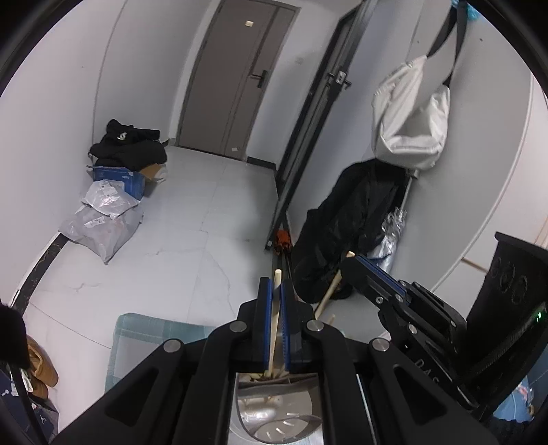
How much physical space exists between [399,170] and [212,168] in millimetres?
1808

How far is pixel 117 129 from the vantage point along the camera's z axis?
0.879 meters

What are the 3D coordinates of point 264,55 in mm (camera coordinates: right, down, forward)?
(-101, -1871, 1637)

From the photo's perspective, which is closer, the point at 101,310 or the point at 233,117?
the point at 101,310

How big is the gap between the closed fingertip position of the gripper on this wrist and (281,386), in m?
0.121

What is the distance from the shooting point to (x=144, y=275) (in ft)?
2.641

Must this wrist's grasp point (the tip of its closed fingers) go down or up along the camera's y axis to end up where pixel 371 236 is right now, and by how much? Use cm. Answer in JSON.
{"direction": "up", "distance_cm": 3.0}

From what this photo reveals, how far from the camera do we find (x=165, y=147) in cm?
203.1

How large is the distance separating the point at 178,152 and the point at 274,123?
1106 mm

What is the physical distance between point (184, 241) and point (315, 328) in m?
1.107

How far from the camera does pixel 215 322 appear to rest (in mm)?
774

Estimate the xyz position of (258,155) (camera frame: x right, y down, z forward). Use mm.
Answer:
(-182, -921, 2368)

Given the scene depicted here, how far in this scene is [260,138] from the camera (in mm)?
2238

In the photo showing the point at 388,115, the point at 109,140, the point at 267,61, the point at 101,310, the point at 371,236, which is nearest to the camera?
the point at 388,115

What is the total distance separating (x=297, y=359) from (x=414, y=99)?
549 mm

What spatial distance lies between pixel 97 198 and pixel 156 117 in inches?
46.65

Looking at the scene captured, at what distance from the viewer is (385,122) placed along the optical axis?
0.350m

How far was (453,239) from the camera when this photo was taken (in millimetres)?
314

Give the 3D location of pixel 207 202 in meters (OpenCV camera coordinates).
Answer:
(-0.471, -0.226, 1.446)

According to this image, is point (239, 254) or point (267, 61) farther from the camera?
point (267, 61)

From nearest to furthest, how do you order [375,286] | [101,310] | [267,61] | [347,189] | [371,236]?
[375,286] < [371,236] < [347,189] < [101,310] < [267,61]

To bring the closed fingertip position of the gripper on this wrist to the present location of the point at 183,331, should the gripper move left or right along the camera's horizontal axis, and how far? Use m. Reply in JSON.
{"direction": "left", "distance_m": 0.154}

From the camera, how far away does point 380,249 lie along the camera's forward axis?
0.445 metres

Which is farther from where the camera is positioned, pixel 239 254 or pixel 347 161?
pixel 239 254

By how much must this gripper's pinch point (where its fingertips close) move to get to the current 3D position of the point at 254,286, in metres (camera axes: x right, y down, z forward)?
(-0.094, 0.218, 0.867)

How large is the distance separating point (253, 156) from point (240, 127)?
38.8cm

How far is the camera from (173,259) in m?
0.945
